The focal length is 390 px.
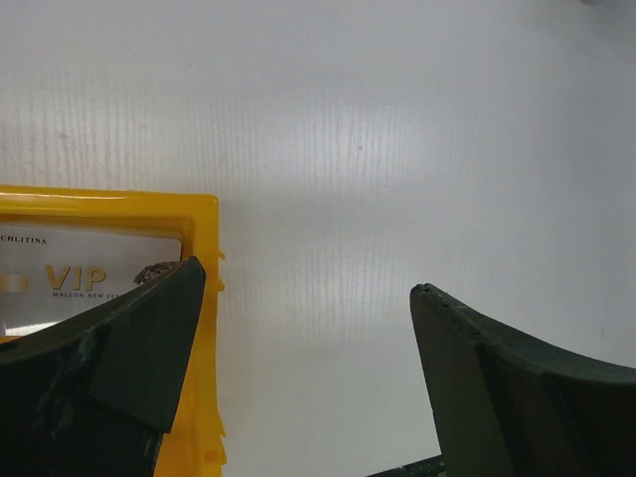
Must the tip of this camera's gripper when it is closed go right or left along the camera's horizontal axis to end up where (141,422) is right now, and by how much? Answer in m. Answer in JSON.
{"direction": "left", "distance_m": 0.041}

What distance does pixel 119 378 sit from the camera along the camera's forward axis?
91 millimetres

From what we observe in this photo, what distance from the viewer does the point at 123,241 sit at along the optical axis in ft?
0.67

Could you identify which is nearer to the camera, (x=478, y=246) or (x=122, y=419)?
(x=122, y=419)

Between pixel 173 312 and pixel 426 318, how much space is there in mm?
82

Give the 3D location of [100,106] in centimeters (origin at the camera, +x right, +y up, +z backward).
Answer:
(-12.2, 7.6, -21.4)

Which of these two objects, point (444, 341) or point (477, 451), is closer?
point (477, 451)

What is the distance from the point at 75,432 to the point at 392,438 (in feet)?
0.96

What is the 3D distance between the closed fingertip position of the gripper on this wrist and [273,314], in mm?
123

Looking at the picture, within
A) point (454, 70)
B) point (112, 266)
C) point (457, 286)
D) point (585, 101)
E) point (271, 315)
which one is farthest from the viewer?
point (585, 101)

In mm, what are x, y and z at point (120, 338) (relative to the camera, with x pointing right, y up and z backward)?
(-48, -23, -92)

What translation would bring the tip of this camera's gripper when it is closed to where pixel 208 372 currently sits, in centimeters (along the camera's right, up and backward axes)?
(-4.6, -4.1, -3.0)

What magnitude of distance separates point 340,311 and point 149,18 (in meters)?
0.22

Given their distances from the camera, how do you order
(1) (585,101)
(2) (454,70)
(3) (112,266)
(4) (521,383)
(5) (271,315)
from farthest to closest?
(1) (585,101), (2) (454,70), (5) (271,315), (3) (112,266), (4) (521,383)

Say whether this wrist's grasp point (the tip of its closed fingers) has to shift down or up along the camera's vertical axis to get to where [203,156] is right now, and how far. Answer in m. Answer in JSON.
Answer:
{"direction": "up", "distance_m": 0.072}

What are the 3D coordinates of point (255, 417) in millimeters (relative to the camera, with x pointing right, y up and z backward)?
(-45, -122, -271)

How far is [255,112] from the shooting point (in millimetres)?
244

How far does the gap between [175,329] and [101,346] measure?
4.0 centimetres

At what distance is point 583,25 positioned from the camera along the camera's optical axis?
1.094ft

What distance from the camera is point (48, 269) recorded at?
0.633 ft

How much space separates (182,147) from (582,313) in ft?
1.30

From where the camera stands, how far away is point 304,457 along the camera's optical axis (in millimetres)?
290

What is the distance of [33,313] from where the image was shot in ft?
0.63

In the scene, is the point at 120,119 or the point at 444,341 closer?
the point at 444,341

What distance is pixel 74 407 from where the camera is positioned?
7.4cm

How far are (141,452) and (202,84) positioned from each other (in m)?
0.20

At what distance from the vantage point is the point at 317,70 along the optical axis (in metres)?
0.26
